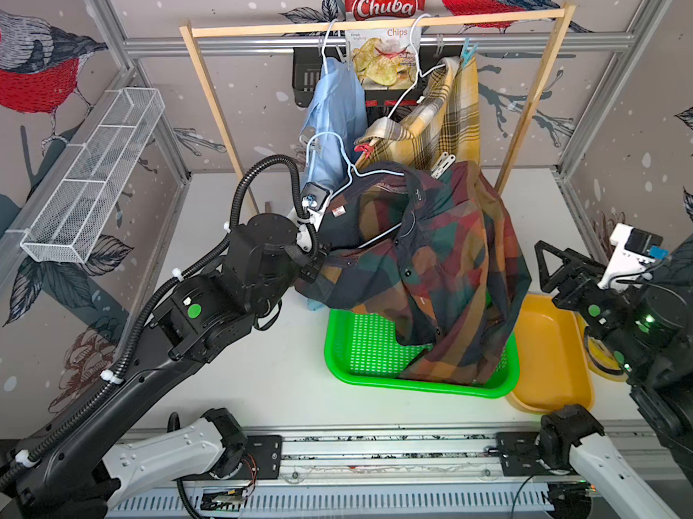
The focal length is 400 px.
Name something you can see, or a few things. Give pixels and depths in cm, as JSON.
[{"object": "teal clothespin", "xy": [468, 53], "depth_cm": 79.0}, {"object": "red Chuba chips bag", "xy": [382, 59], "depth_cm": 87.6}, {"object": "white wire mesh basket", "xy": [70, 226], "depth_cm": 71.2}, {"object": "white hanger of yellow shirt", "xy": [438, 67], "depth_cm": 73.2}]
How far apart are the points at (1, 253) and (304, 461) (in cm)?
62.4
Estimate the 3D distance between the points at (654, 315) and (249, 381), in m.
0.772
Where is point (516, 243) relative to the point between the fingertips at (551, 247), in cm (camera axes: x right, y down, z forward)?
0.0, 0.8, 13.8
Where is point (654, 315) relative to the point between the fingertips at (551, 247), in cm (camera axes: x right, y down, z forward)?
1.0, 5.1, -20.3
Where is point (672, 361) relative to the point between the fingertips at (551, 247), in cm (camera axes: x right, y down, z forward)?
3.3, 10.2, -19.9
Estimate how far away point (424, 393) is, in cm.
74.1
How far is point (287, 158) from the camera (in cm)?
44.3
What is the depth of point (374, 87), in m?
0.890
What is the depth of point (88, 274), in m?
0.854
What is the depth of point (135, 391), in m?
0.398
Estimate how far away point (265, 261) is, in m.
0.439
